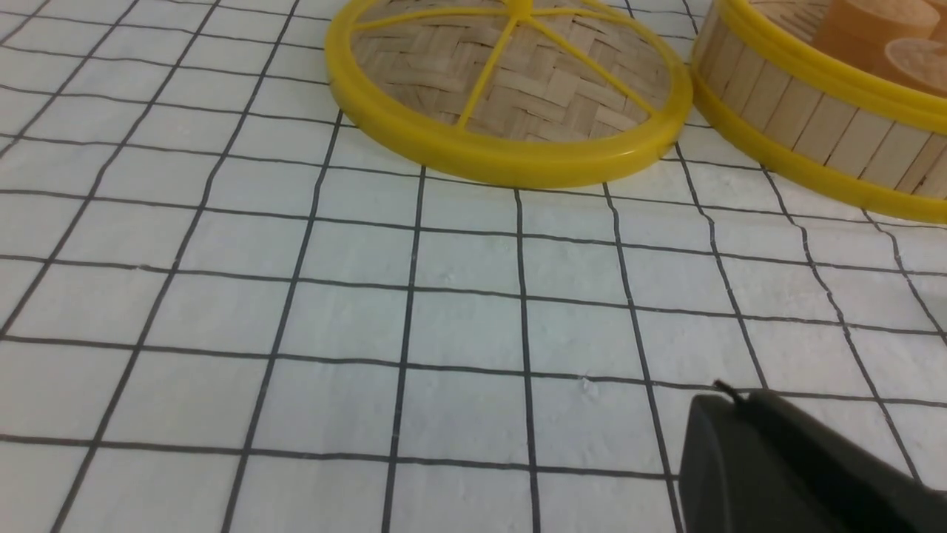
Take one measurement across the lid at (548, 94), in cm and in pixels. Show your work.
Actual span ≈ 21.0 cm
Edge pixels: (332, 94), (692, 94)
Span in the image = 692 - 332 = 360 px
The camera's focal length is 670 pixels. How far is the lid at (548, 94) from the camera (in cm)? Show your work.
Distance from the camera = focal length · actual span / span in the image = 670 · 21.0 / 360 = 39.1 cm
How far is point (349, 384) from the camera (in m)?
0.242
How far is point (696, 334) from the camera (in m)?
0.282
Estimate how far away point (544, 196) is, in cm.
33.5
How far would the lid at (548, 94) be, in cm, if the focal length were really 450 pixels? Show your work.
Distance from the camera = focal length · actual span / span in the image = 450 · 21.0 / 360 = 26.2 cm
